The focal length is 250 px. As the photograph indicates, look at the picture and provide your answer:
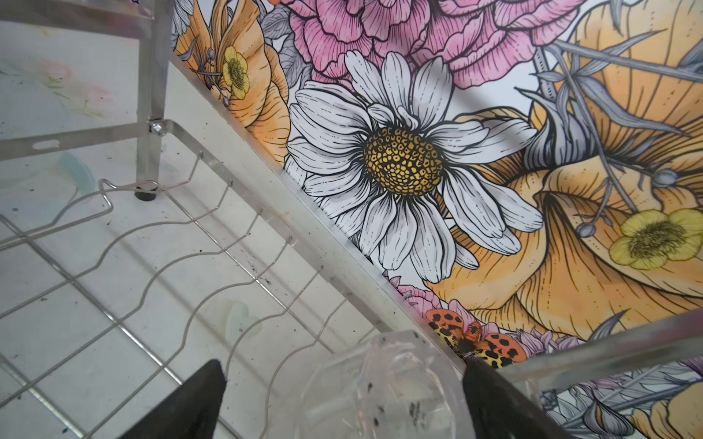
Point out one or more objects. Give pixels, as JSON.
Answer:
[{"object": "glass", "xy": [379, 392]}]

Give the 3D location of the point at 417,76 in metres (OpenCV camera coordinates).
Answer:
(0.081, -0.161, 0.271)

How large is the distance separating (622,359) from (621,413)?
33.0 centimetres

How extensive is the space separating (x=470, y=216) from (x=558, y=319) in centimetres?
16.0

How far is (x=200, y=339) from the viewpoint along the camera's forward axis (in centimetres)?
19.9

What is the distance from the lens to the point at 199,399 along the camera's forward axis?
7.6 centimetres

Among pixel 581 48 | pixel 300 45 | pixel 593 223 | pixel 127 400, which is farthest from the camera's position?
pixel 300 45

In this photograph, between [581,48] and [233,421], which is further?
[581,48]

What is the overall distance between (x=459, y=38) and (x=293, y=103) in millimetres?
219

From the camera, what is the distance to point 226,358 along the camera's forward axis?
20.2 cm

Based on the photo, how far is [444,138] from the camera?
0.282m

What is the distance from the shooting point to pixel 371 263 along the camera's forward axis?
40.1 centimetres

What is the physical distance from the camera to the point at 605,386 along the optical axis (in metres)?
0.308

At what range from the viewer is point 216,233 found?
0.259 metres

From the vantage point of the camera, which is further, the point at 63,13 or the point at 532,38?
the point at 532,38

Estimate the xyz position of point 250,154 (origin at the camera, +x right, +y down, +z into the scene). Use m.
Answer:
(-0.137, -0.105, 0.356)

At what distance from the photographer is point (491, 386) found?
2.95 inches

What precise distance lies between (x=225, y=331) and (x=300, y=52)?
322 mm
